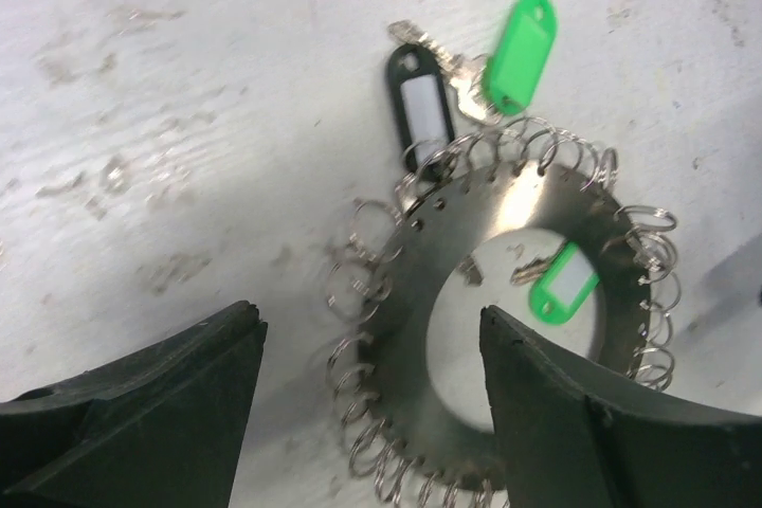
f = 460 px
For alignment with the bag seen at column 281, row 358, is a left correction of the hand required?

I can't find the bag in this picture.

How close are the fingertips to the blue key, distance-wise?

I can't tell, because I don't see any blue key.

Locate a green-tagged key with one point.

column 521, row 43

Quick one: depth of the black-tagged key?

Its depth is about 6.3 in.

